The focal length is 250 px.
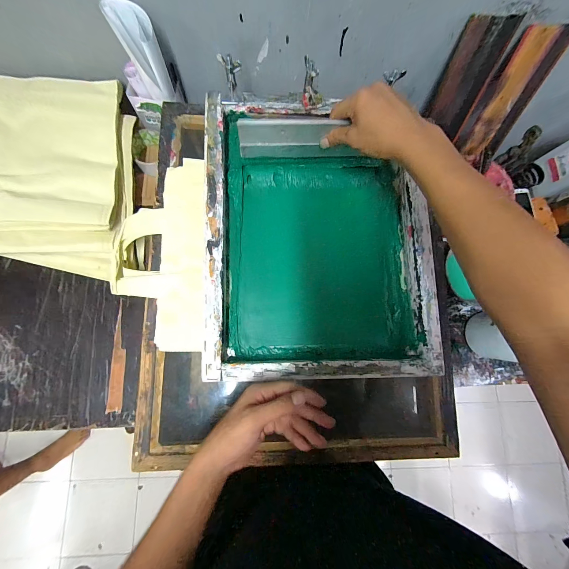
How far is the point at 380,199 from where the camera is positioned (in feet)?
1.432

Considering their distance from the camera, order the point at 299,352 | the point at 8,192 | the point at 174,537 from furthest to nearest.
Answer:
the point at 8,192 → the point at 299,352 → the point at 174,537

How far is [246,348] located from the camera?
385 mm

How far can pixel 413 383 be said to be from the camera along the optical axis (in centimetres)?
43.5

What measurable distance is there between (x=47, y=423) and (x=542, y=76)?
1146mm

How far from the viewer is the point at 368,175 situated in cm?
44.1

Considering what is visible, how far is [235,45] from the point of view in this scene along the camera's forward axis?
0.454m

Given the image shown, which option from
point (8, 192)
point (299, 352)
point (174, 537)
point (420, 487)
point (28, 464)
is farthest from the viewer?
point (420, 487)

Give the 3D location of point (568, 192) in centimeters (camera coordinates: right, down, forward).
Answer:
(64.7, -21.1, 57.7)

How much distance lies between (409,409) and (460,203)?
34.9 centimetres

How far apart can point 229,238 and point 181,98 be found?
1.214 ft

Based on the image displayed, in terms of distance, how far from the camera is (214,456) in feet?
0.920

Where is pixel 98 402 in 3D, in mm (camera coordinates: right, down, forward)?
(-373, 236, 508)

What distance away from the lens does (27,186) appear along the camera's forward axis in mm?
473

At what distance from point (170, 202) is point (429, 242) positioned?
1.384ft

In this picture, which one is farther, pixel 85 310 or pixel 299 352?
pixel 85 310

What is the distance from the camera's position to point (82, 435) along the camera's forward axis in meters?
1.178

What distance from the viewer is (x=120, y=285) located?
16.36 inches

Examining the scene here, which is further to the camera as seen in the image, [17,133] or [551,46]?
[17,133]

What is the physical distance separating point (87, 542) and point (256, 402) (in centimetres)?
159.5

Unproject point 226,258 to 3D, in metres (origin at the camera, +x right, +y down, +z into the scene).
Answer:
(-0.092, -0.041, 0.400)

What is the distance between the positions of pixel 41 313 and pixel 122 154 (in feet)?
1.229

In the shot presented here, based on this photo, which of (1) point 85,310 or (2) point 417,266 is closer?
(2) point 417,266
